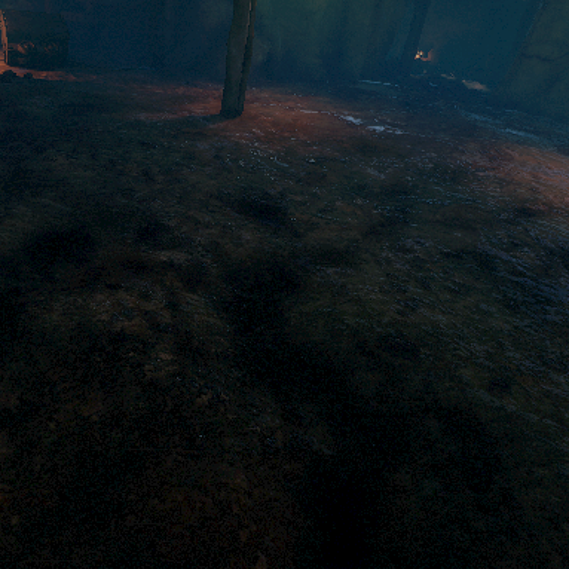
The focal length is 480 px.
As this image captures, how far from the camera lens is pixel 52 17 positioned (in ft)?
36.5

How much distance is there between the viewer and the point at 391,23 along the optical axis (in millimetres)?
19364

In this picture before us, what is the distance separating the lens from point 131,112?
882 cm

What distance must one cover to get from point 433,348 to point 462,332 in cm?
51

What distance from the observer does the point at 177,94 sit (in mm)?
10862

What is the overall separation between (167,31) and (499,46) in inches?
722

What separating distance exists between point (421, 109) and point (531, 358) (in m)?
11.4

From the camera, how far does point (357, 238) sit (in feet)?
17.5

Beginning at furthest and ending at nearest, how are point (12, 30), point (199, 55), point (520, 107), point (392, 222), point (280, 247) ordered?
1. point (520, 107)
2. point (199, 55)
3. point (12, 30)
4. point (392, 222)
5. point (280, 247)

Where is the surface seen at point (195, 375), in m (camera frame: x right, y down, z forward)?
(-0.55, 0.54, 2.86)

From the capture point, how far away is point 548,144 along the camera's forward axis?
1221 cm

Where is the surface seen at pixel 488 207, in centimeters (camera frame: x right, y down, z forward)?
(276, -109, 697)

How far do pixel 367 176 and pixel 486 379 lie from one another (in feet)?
14.6

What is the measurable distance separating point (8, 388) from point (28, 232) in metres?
2.05

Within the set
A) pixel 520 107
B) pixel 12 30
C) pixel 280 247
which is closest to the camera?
pixel 280 247

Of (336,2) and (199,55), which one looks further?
(336,2)

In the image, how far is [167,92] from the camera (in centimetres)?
1083

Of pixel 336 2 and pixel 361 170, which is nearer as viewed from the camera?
pixel 361 170

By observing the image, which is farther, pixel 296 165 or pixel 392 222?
pixel 296 165

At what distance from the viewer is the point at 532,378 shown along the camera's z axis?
3708mm

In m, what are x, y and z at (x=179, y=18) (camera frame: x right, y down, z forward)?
(-3.39, -8.50, 14.43)

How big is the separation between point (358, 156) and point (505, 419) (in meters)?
5.93

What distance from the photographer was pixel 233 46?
8.93 meters
